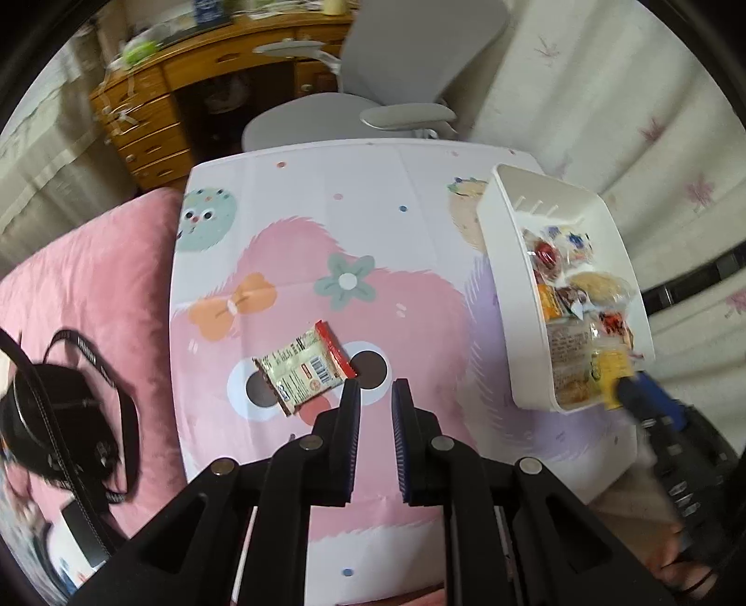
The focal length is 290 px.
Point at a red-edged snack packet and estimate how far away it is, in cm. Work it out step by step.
Pixel: (306, 368)
Edge pixels: (269, 388), (341, 347)
Size in the image = √((341 - 269)² + (388 - 347)²) = 83 px
Physical size ≈ 9.1 cm
Depth = focal length × physical size / size in the image = 290 × 9.1 / 83 = 31.8 cm
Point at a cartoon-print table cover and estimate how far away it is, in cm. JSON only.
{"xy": [303, 187], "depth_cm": 38.0}
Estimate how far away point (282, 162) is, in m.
0.392
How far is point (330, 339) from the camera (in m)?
0.311
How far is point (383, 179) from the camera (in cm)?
39.9
